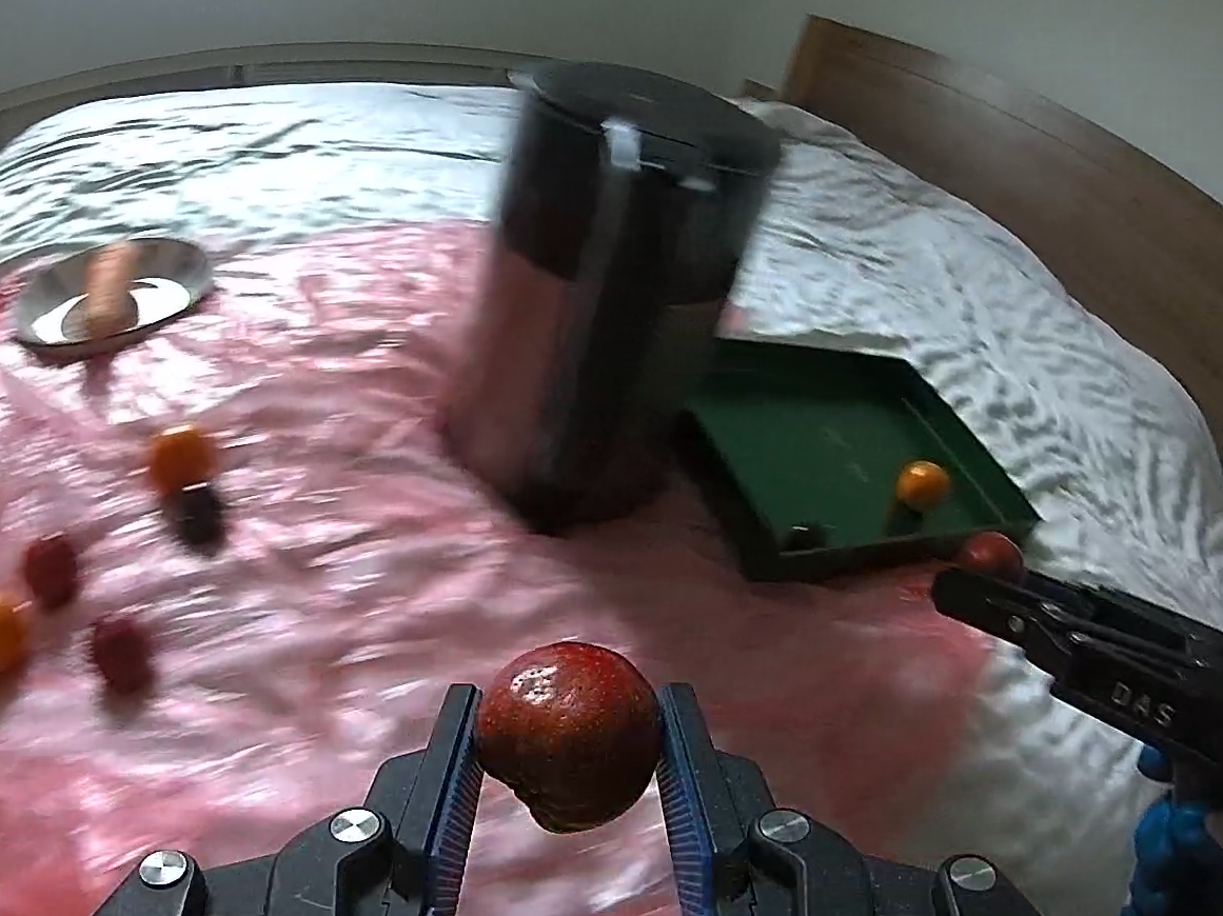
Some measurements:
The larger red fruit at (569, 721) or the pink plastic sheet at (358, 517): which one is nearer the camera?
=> The larger red fruit is closer.
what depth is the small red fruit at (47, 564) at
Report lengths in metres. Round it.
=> Maybe 0.23 m.
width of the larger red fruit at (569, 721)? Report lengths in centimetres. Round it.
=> Best guess: 3 cm.
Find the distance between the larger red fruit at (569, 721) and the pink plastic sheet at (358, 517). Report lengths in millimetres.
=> I get 245 mm.
